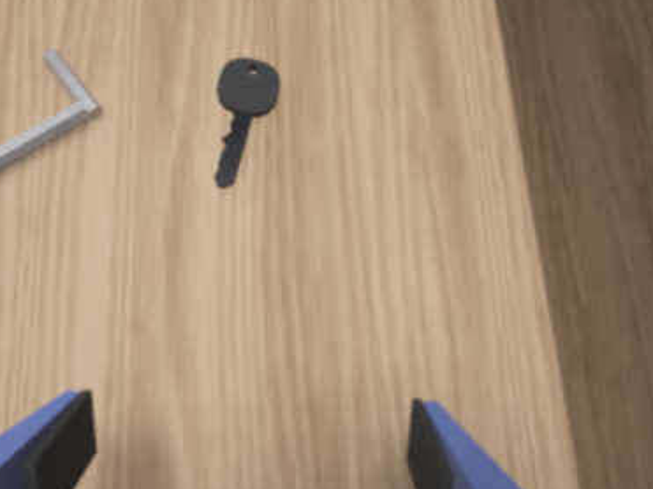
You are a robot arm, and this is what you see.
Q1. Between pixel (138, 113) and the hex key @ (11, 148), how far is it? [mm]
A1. Best guess: 46 millimeters.

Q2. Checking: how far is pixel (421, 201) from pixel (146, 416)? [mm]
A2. Approximately 125 millimeters.

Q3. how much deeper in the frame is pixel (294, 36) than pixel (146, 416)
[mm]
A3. Just about 54 millimeters.

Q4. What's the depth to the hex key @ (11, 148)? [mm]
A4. Roughly 182 millimeters.

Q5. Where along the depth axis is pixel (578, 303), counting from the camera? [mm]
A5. 952 millimeters or so.

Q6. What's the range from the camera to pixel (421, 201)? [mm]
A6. The depth is 207 millimeters.

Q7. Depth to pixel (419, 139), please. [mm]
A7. About 215 millimeters from the camera.

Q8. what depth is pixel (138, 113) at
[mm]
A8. That's 201 millimeters.

